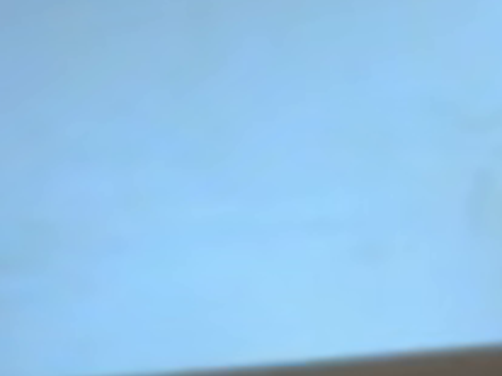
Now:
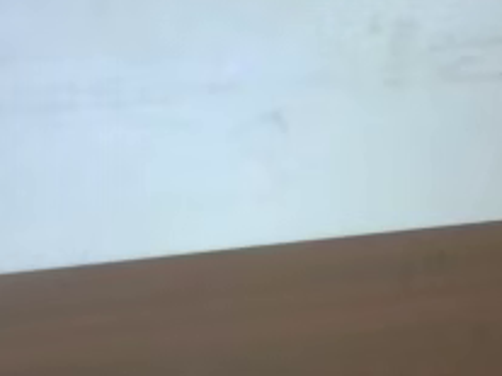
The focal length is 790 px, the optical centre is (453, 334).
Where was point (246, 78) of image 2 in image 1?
[342, 217]
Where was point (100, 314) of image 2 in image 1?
out of view
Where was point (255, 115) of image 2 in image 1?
[349, 248]
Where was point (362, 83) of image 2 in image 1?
[444, 222]
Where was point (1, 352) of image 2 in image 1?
out of view
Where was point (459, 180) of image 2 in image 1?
out of view
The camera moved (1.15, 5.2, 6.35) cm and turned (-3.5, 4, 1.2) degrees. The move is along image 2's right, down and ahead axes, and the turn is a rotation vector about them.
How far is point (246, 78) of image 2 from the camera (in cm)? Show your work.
In image 1: (342, 217)
Lens distortion: small
With the camera's turn undone = (342, 217) rotated by (3.5, -4, -1.2) degrees = (281, 168)
Disparity in y = 168 - 78 = 90 px
Pixels from centre = 168 - 334 = -166 px
Depth = (focal length × move down - pixels from centre × move ahead) / disparity = (790 × 5.2 - (-166) × 6.35) / 90 = (4108 - (-1054.1)) / 90 = 5162.1 / 90 = 57.4 cm
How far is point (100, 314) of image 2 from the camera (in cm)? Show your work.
In image 1: out of view, so can't triangulate
Depth ≈ 54.8 cm
